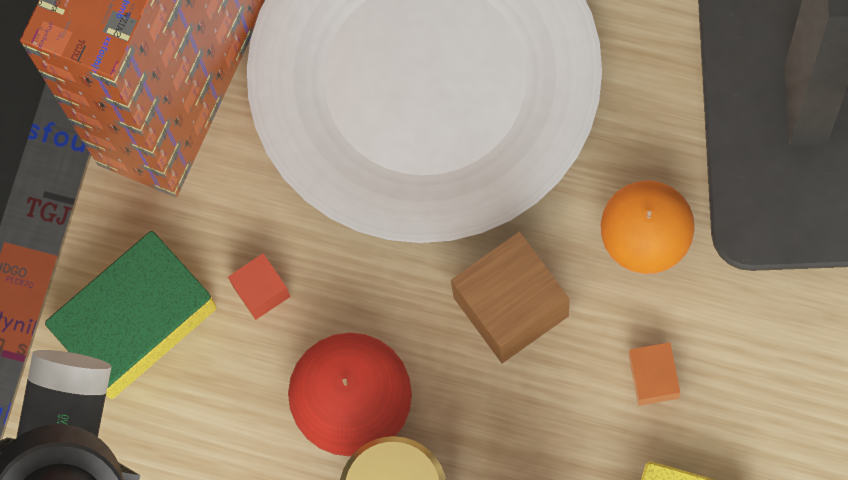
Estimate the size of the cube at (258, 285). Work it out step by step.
Physical span ~ 3.4 cm
Edges: (245, 265), (273, 307)
Span in pixels = sqrt((273 - 245)**2 + (307 - 265)**2) = 50 px
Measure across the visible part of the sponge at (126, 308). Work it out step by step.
Physical span ~ 6.8 cm
Edges: (98, 276), (165, 353)
Span in pixels = sqrt((165 - 98)**2 + (353 - 276)**2) = 102 px
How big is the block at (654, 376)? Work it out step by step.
Physical span ~ 3.7 cm
Edges: (649, 346), (659, 401)
Span in pixels = sqrt((659 - 649)**2 + (401 - 346)**2) = 56 px
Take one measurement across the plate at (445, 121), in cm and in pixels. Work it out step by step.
Physical span ~ 22.6 cm
Edges: (254, 121), (592, 121)
Span in pixels = 592 - 254 = 338 px
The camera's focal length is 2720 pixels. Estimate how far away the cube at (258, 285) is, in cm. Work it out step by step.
Depth = focal length * physical span / span in pixels = 2720 * 3.4 / 50 = 185.0 cm
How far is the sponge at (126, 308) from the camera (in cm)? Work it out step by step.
Depth = focal length * physical span / span in pixels = 2720 * 6.8 / 102 = 181.3 cm
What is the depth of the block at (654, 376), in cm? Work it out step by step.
Depth = focal length * physical span / span in pixels = 2720 * 3.7 / 56 = 179.7 cm
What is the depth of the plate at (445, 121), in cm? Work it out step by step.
Depth = focal length * physical span / span in pixels = 2720 * 22.6 / 338 = 181.9 cm
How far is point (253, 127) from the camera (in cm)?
183.7
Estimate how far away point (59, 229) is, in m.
2.708
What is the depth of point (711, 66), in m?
1.821
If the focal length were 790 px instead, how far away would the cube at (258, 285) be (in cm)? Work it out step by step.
Depth = focal length * physical span / span in pixels = 790 * 3.4 / 50 = 53.7 cm
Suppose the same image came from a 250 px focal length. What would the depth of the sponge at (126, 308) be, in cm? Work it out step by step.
Depth = focal length * physical span / span in pixels = 250 * 6.8 / 102 = 16.7 cm
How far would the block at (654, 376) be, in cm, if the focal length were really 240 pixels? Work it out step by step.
Depth = focal length * physical span / span in pixels = 240 * 3.7 / 56 = 15.9 cm
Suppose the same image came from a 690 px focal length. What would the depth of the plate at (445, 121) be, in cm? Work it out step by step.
Depth = focal length * physical span / span in pixels = 690 * 22.6 / 338 = 46.1 cm
